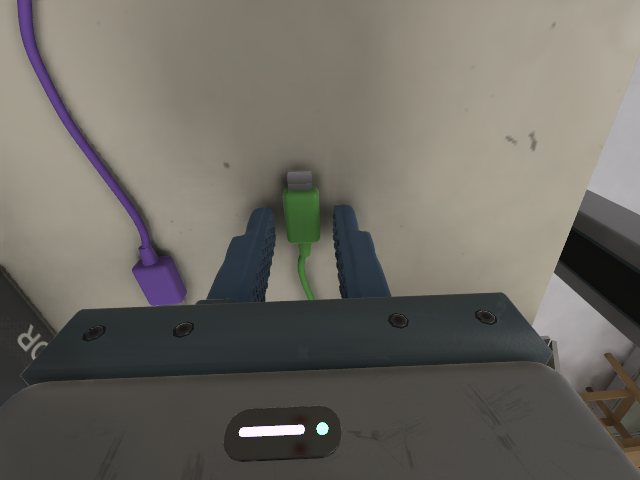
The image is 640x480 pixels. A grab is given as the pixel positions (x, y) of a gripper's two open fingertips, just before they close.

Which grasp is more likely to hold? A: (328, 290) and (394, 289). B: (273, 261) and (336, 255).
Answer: B

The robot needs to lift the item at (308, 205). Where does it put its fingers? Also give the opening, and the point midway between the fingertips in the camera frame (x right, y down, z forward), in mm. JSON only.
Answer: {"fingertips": [[261, 247], [355, 225]], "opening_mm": 55, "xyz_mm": [-7, -2, 170]}

